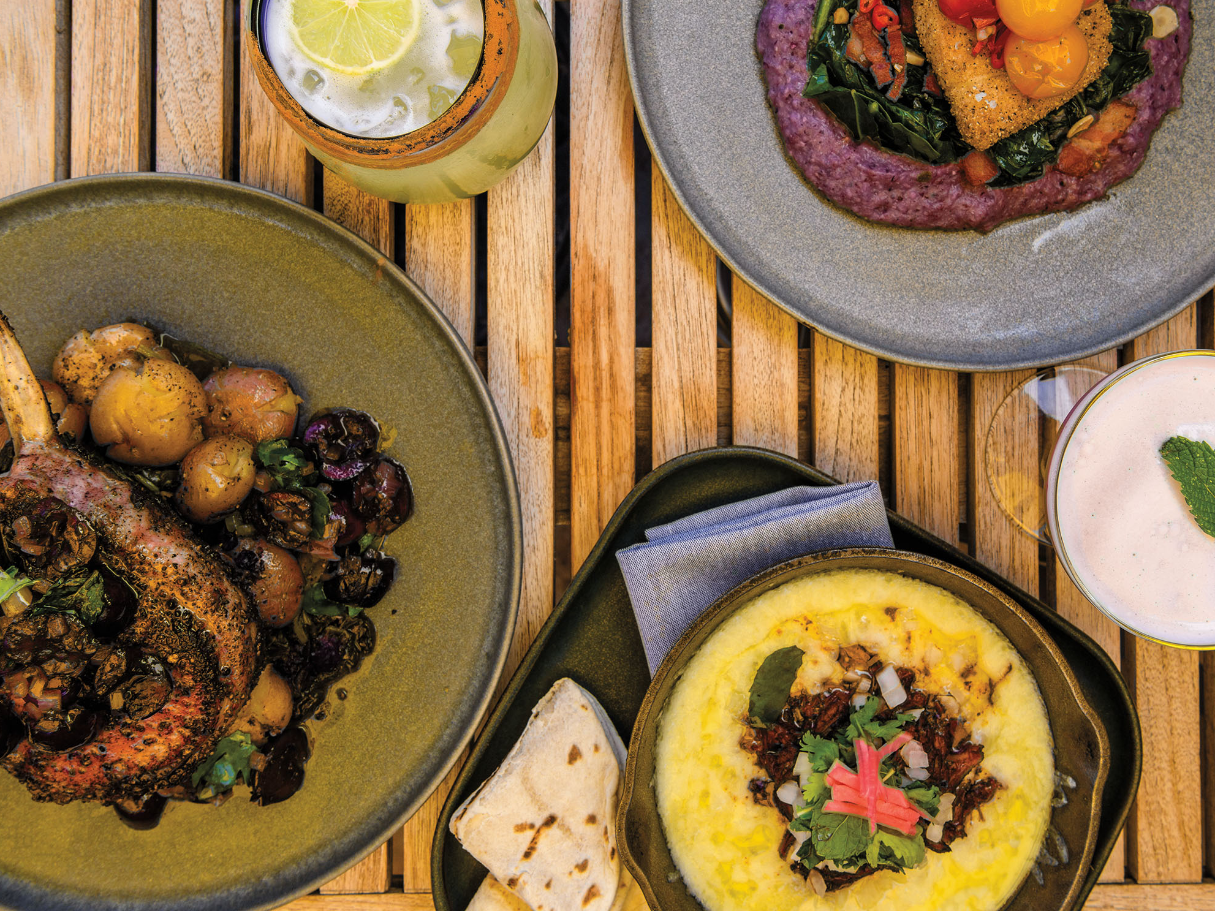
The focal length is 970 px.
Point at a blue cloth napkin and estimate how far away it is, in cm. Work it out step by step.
Location: (741, 550)
Edges: (632, 597), (878, 491)
Apparent size = sqrt((878 - 632)**2 + (597 - 491)**2) = 268 px
True size ~ 9.9 cm
Distance = focal length * true size / apparent size = 970 * 9.9 / 268 = 35.8 cm
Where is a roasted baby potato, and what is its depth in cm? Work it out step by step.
Location: (149, 413)
Edges: (92, 429), (204, 396)
Apparent size = sqrt((204 - 92)**2 + (429 - 396)**2) = 117 px
True size ~ 4.0 cm
Distance = focal length * true size / apparent size = 970 * 4.0 / 117 = 33.2 cm
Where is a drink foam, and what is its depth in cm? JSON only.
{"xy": [1155, 516], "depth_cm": 33.0}
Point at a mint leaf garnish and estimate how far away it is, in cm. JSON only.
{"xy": [1212, 488], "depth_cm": 32.2}
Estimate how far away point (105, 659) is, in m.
0.31
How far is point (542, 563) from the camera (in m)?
0.39
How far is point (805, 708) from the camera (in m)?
0.34
